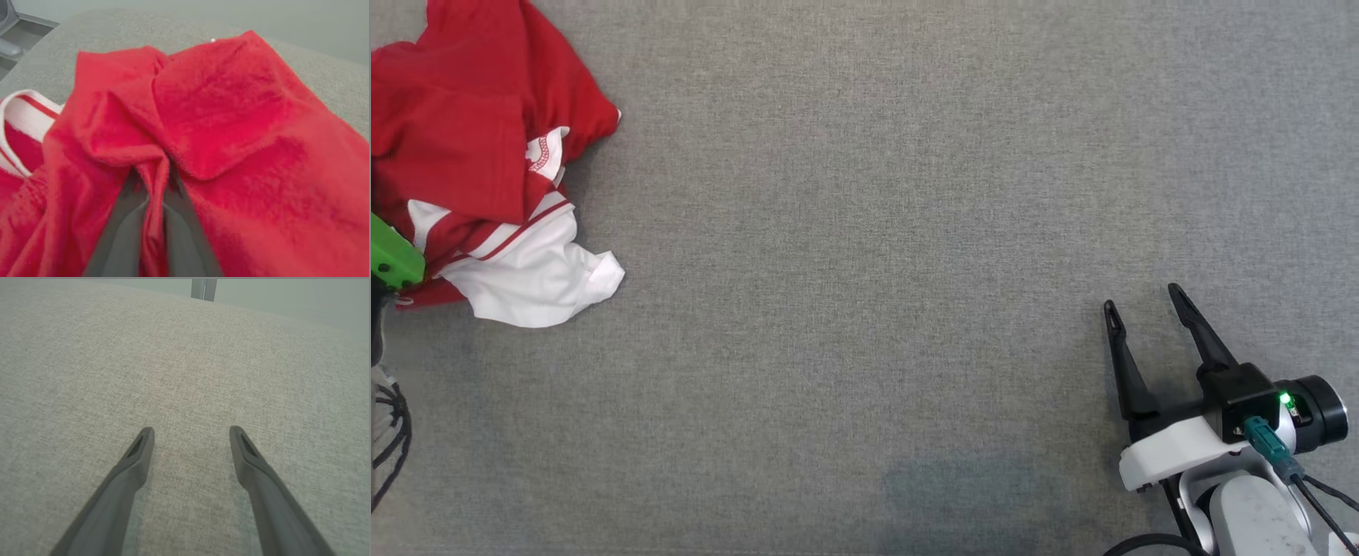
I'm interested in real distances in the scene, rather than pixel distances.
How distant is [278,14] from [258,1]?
0.05 m

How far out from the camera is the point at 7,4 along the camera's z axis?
556 mm

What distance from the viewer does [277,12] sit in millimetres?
505

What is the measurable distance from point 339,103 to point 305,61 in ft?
0.17

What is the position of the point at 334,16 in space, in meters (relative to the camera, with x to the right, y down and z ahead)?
(0.275, -0.224, 0.498)

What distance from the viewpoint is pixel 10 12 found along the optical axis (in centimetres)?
57.8

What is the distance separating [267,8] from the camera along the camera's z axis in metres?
0.50

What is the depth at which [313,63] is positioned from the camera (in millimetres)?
240

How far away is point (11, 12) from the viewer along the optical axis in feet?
1.90

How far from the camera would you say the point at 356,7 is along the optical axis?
478 mm

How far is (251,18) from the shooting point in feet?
1.70

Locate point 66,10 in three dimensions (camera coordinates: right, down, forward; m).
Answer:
(-0.278, -0.308, 0.559)

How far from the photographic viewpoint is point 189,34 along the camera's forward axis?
0.26 metres

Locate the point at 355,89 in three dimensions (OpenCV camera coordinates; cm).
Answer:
(14.2, -4.1, 22.8)
